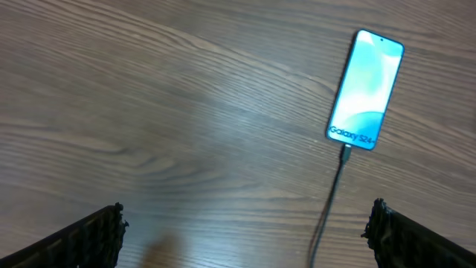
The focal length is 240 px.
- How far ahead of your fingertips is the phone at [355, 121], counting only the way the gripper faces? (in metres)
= 0.241
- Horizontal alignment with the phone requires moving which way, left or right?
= right
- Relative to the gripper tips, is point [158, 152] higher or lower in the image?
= higher
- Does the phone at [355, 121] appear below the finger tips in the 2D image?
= no
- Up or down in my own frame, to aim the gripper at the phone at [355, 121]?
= down
